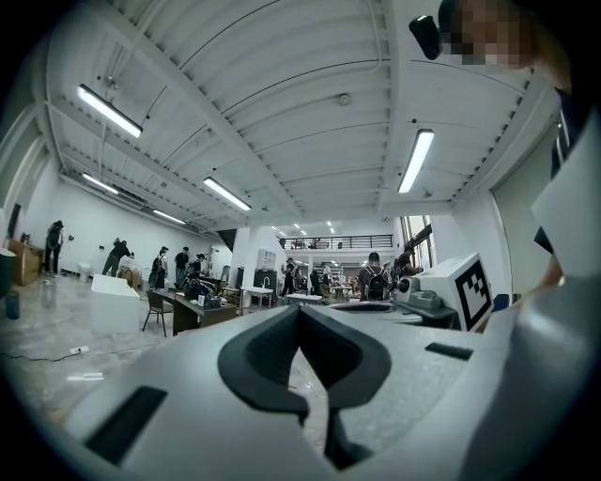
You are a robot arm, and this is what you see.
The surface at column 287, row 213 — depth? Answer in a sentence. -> The distance between the lens and the surface at column 287, row 213 is 389.6 cm.
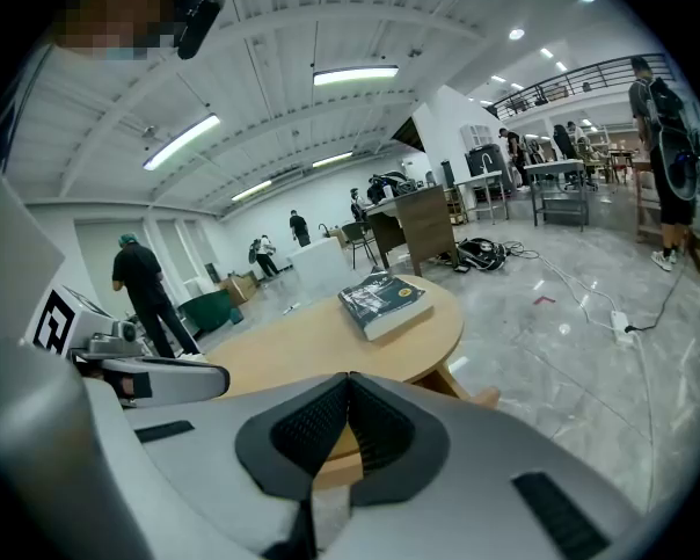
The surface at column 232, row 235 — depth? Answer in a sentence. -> The distance between the lens and the surface at column 232, row 235 is 434.8 cm.
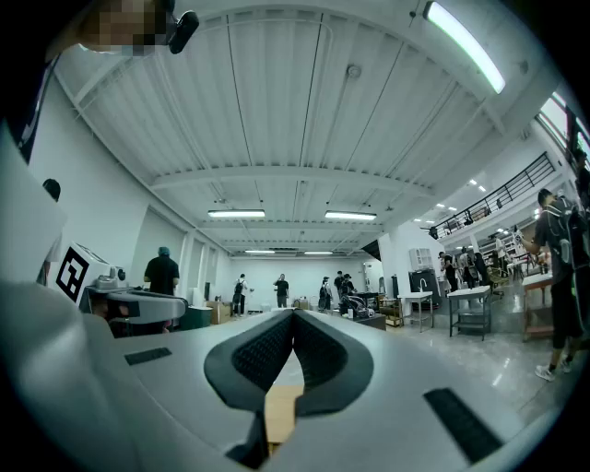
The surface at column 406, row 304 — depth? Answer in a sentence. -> The distance between the lens and the surface at column 406, row 304 is 273.0 cm.
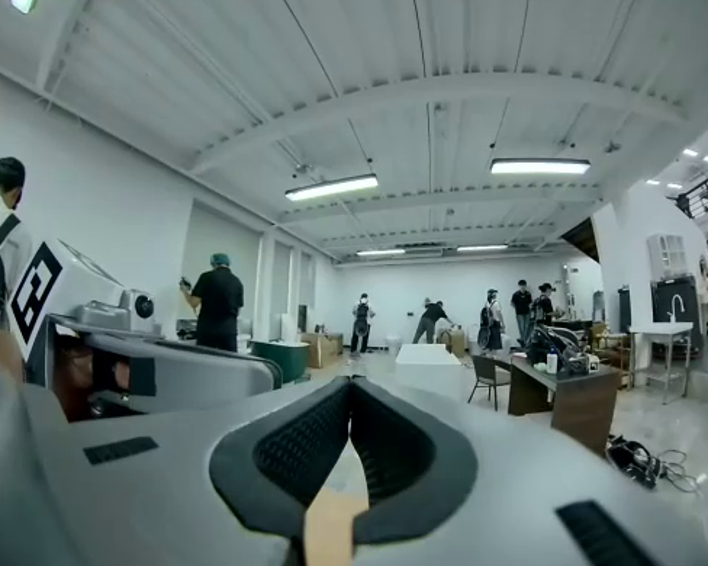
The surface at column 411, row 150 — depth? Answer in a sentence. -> The distance between the lens and the surface at column 411, row 150 is 209.7 cm.
